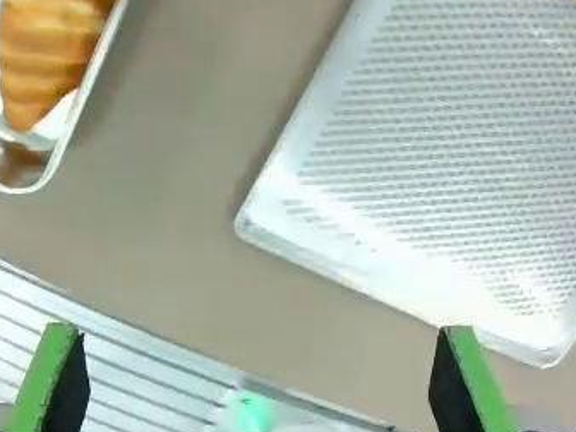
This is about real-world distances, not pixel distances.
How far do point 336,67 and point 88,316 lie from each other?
0.393 meters

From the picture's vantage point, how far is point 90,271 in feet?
1.488

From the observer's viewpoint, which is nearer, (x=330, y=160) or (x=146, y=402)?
(x=330, y=160)

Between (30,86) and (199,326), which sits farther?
(199,326)

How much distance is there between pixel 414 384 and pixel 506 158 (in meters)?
0.207

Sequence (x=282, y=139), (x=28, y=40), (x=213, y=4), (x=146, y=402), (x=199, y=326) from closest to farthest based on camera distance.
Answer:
(x=28, y=40) → (x=213, y=4) → (x=282, y=139) → (x=199, y=326) → (x=146, y=402)

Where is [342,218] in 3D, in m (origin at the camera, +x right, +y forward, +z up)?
(0.039, 0.445, -0.002)

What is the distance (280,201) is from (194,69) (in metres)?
0.110

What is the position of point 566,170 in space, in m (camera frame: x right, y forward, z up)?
(0.213, 0.441, 0.031)

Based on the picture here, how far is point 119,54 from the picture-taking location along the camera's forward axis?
0.392 metres

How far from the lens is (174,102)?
407 mm

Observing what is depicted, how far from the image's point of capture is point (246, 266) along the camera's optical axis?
45.8cm

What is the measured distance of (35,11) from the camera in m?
0.334

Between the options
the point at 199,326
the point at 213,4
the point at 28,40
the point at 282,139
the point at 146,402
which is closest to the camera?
the point at 28,40

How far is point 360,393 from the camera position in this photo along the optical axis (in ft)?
1.679

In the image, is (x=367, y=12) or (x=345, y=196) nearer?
(x=367, y=12)

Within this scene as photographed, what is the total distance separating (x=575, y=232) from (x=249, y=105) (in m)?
0.276

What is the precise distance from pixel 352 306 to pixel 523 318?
14.8cm

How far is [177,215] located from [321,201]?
10.3 cm

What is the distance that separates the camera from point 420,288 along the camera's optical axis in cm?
47.2

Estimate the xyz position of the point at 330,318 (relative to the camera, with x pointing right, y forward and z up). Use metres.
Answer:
(0.033, 0.480, -0.080)

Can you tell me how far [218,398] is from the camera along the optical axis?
680mm

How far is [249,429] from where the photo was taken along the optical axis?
0.677 meters
